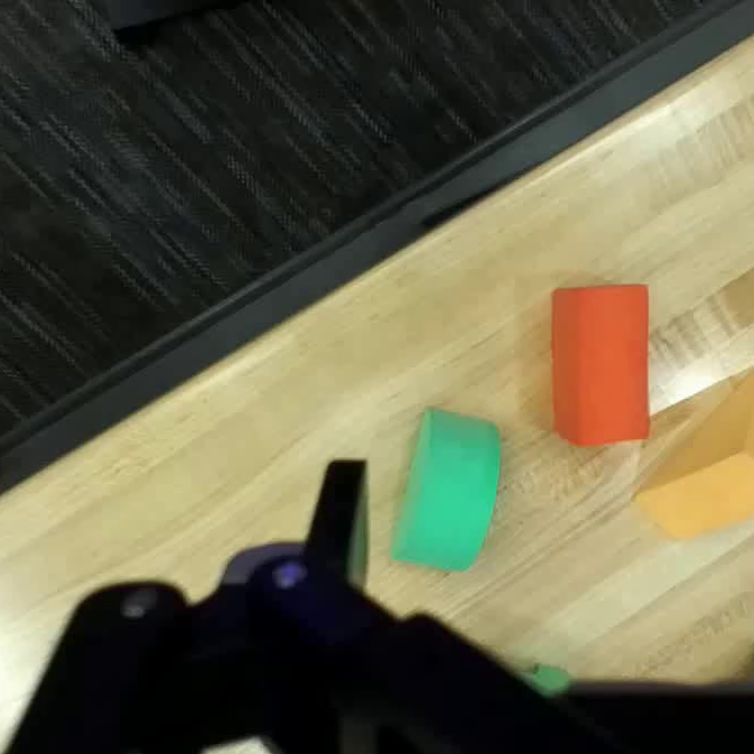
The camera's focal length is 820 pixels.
> From the camera's view, which side of the red block at (599, 312) should I push, right or left, to slide it away from the green half-round block at (455, 474)?
[A] left [B] right
[A]
> If you stood behind the lens, would the red block at (599, 312) be on your right compared to the green half-round block at (455, 474)?
[A] yes [B] no
[A]
